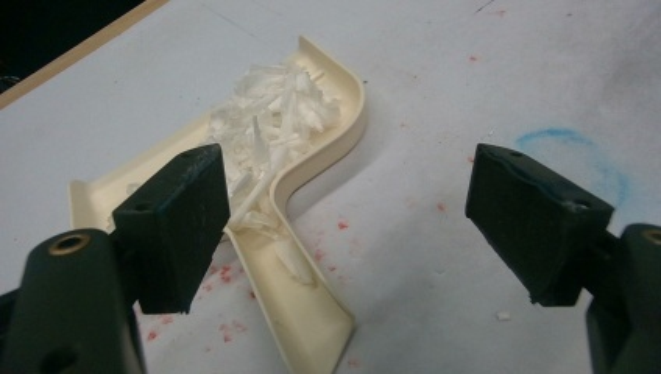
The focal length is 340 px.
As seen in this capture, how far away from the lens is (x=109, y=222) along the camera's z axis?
19.8 cm

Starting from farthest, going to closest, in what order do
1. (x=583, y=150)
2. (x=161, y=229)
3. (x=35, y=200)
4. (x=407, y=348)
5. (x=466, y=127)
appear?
1. (x=35, y=200)
2. (x=466, y=127)
3. (x=583, y=150)
4. (x=407, y=348)
5. (x=161, y=229)

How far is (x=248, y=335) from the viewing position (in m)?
0.141

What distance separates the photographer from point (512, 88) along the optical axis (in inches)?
6.85

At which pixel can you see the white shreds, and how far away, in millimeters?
[273, 123], 184 millimeters

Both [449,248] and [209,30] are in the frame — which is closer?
[449,248]

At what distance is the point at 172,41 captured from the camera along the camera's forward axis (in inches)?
11.87

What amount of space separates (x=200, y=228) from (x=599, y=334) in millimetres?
89

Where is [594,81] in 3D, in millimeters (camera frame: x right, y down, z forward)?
(129, -51, 162)

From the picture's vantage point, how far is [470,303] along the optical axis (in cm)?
12.6

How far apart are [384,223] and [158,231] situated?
0.102 m

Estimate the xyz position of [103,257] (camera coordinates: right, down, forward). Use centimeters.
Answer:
(-4.3, 1.4, 6.4)

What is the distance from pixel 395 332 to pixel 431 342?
13 millimetres

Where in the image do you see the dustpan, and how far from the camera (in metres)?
(279,270), 0.153 metres

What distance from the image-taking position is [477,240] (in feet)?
0.450

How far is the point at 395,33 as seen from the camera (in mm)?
223

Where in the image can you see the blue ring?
(582, 156)

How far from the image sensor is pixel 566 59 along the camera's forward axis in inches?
6.86

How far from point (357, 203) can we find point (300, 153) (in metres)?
0.038

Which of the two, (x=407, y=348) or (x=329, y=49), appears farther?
(x=329, y=49)
